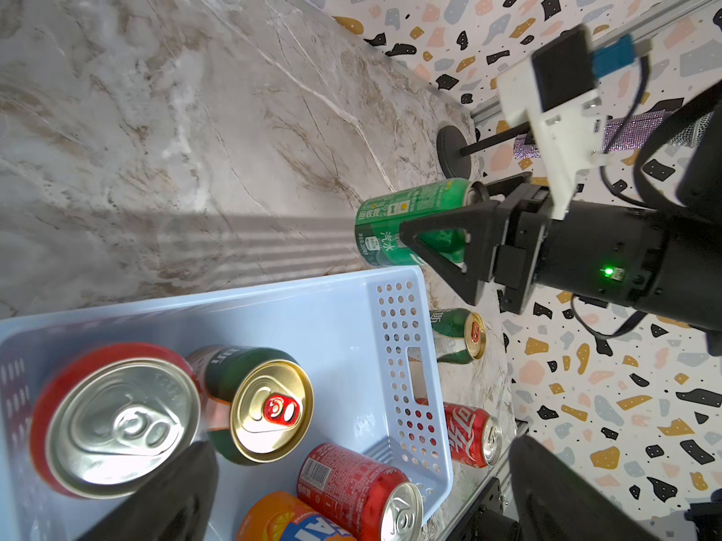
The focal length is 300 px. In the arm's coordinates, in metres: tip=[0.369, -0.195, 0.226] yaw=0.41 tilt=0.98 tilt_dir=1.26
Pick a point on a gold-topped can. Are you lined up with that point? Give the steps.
Gold-topped can: pixel (257, 389)
Where the gripper would land if lowered straight down: (232, 410)
Error right in the picture ≈ 0.014 m
Error up in the picture ≈ 0.009 m
Picture right, in the arm's axes = (cos(yaw), sin(yaw)) = (cos(0.41), sin(0.41)) = (0.917, 0.399)
Picture up, in the arm's axes = (-sin(yaw), cos(yaw)) = (-0.399, 0.917)
Move = error right * picture right + error up * picture up = 0.014 * (0.917, 0.399) + 0.009 * (-0.399, 0.917) = (0.009, 0.014) m
Target = tip + move = (0.369, -0.195) + (0.009, 0.014) = (0.378, -0.181) m
Distance to move = sqrt(0.009^2 + 0.014^2) = 0.017 m
Lined up (within 0.02 m)? 0.017 < 0.02, so yes
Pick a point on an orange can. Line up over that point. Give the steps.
Orange can: pixel (281, 519)
Where the gripper would land if lowered straight down: (232, 410)
Error right in the picture ≈ 0.074 m
Error up in the picture ≈ -0.093 m
Picture right, in the arm's axes = (cos(yaw), sin(yaw)) = (cos(0.41), sin(0.41)) = (0.917, 0.399)
Picture up, in the arm's axes = (-sin(yaw), cos(yaw)) = (-0.399, 0.917)
Move = error right * picture right + error up * picture up = 0.074 * (0.917, 0.399) + (-0.093) * (-0.399, 0.917) = (0.105, -0.056) m
Target = tip + move = (0.369, -0.195) + (0.105, -0.056) = (0.474, -0.251) m
Distance to move = sqrt(0.105^2 + (-0.056)^2) = 0.119 m
Lined up already (within 0.02 m)? 0.119 >= 0.02, so no
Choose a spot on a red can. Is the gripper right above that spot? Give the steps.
Red can: pixel (359, 491)
Where the gripper would land if lowered straight down: (232, 410)
Error right in the picture ≈ 0.121 m
Error up in the picture ≈ -0.076 m
Picture right, in the arm's axes = (cos(yaw), sin(yaw)) = (cos(0.41), sin(0.41)) = (0.917, 0.399)
Picture up, in the arm's axes = (-sin(yaw), cos(yaw)) = (-0.399, 0.917)
Move = error right * picture right + error up * picture up = 0.121 * (0.917, 0.399) + (-0.076) * (-0.399, 0.917) = (0.141, -0.021) m
Target = tip + move = (0.369, -0.195) + (0.141, -0.021) = (0.510, -0.216) m
Distance to move = sqrt(0.141^2 + (-0.021)^2) = 0.143 m
Lined up (within 0.02 m)? 0.143 >= 0.02, so no
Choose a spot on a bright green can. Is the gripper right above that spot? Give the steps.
Bright green can: pixel (444, 196)
Where the gripper would land if lowered straight down: (232, 410)
Error right in the picture ≈ 0.111 m
Error up in the picture ≈ 0.130 m
Picture right, in the arm's axes = (cos(yaw), sin(yaw)) = (cos(0.41), sin(0.41)) = (0.917, 0.399)
Picture up, in the arm's axes = (-sin(yaw), cos(yaw)) = (-0.399, 0.917)
Move = error right * picture right + error up * picture up = 0.111 * (0.917, 0.399) + 0.130 * (-0.399, 0.917) = (0.050, 0.163) m
Target = tip + move = (0.369, -0.195) + (0.050, 0.163) = (0.419, -0.032) m
Distance to move = sqrt(0.050^2 + 0.163^2) = 0.170 m
Lined up (within 0.02 m)? 0.170 >= 0.02, so no
